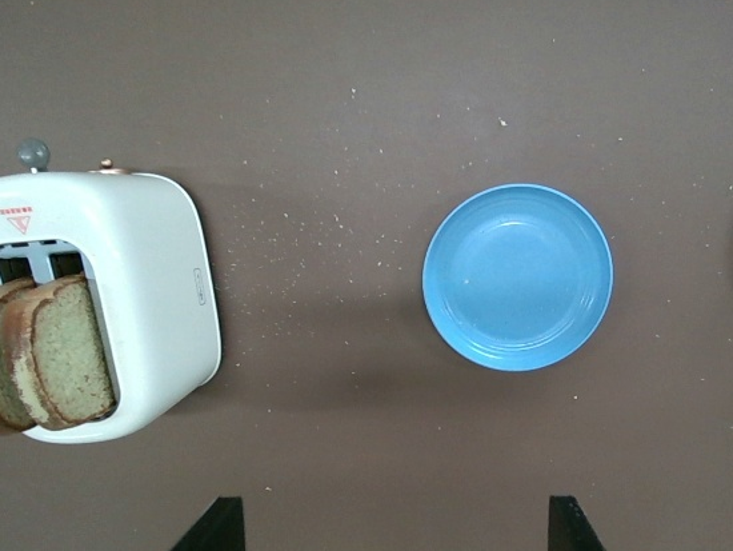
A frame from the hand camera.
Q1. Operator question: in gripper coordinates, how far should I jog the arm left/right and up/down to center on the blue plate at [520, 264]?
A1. 105 millimetres to the right / 78 millimetres up.

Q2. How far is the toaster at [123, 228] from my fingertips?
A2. 363 millimetres.

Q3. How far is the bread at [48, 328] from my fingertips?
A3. 331 millimetres.

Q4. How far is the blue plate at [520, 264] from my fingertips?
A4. 415 millimetres.

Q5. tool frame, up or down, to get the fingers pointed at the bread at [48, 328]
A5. Up.

